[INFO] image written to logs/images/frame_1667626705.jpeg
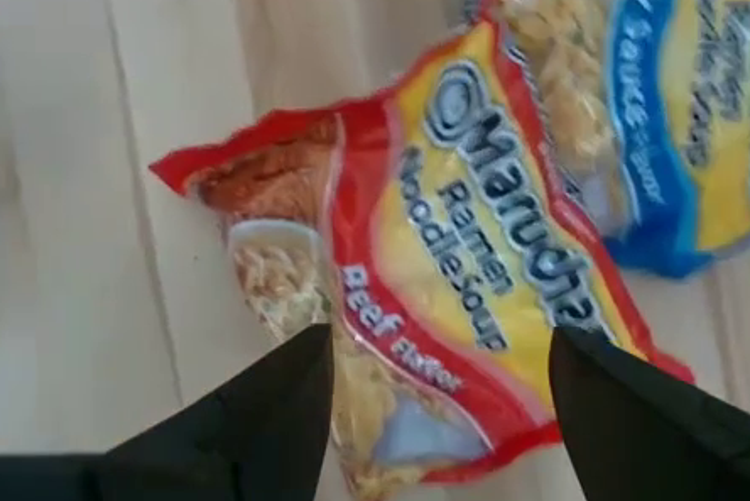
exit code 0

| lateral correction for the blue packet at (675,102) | Right. |
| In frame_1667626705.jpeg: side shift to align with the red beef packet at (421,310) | Left 0.002 m. |
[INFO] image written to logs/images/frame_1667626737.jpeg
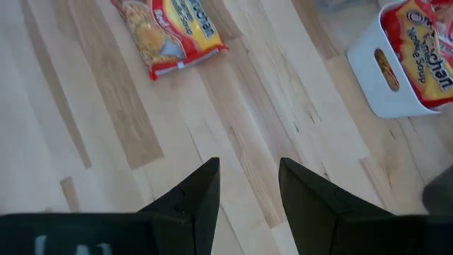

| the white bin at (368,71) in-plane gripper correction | Right 0.180 m; up 0.020 m. |
